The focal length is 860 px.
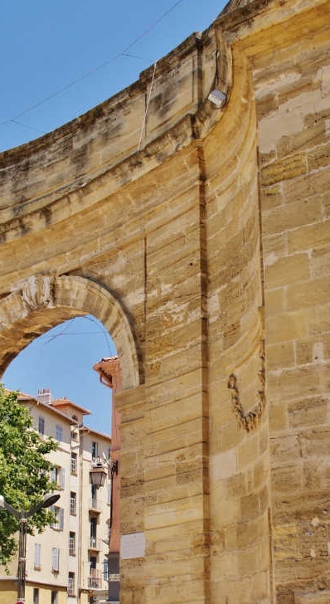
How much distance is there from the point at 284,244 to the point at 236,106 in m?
1.72

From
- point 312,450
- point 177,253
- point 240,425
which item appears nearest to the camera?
point 312,450

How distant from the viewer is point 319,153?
5815 millimetres

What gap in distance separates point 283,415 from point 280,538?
30.2 inches

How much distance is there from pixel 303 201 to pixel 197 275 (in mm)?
1966

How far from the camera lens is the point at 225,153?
7.47 m

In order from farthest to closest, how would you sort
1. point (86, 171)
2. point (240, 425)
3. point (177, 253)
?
point (86, 171) → point (177, 253) → point (240, 425)

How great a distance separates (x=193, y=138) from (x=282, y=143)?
175 cm

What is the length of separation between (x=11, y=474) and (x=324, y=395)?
61.8 feet

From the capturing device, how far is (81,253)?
9.09m

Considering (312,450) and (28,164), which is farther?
(28,164)

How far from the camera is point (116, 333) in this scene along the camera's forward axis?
8.44m

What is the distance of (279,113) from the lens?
6.15m

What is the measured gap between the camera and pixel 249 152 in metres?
6.80

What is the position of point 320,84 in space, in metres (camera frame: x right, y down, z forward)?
(1.06, -1.47, 5.99)

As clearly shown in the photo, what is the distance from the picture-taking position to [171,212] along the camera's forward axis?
320 inches

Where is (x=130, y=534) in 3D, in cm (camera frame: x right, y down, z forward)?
(-30, 204, 747)

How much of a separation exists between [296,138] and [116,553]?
51.9 ft

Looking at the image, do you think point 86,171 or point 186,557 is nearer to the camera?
point 186,557

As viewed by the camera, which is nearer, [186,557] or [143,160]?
[186,557]

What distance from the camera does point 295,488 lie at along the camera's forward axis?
517 cm

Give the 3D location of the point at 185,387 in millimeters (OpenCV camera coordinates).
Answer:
(173, 727, 7358)

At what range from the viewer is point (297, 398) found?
536 centimetres
